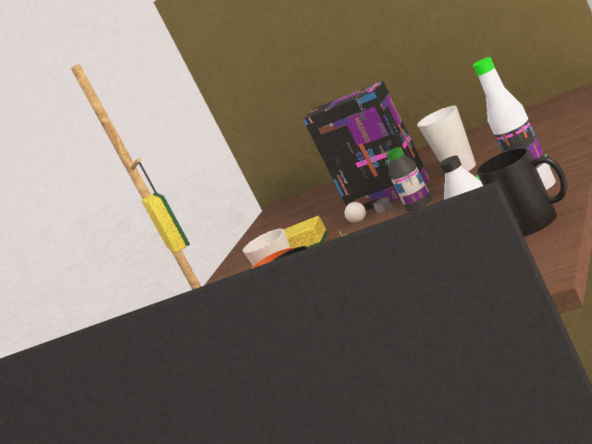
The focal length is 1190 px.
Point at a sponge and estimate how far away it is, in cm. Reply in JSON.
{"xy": [166, 222], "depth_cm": 174.0}
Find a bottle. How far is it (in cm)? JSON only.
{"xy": [407, 180], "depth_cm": 212.6}
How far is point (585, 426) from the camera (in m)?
1.41
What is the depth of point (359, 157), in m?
2.24
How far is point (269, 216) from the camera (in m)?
2.59
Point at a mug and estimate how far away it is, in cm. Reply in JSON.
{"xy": [524, 187], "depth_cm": 175.1}
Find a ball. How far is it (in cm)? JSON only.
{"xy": [355, 212], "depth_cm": 221.5}
